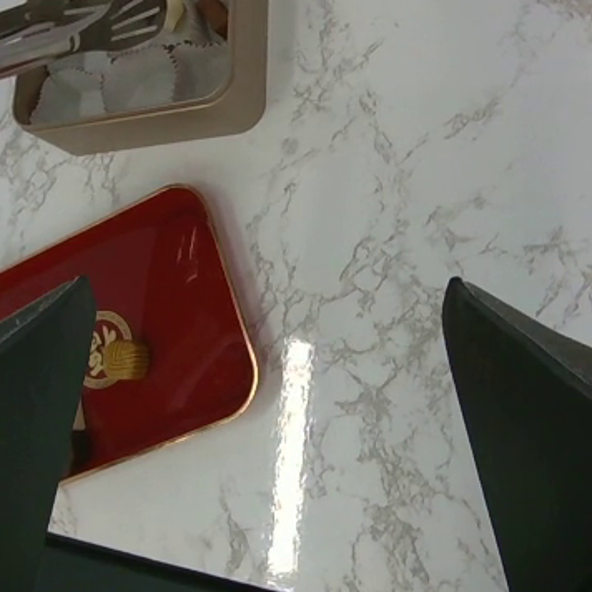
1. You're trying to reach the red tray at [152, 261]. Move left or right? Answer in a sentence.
Compared with the jaws, the red tray is off to the left.
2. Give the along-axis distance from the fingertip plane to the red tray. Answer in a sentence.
The gripper's remaining advance to be level with the red tray is 19.5 cm.
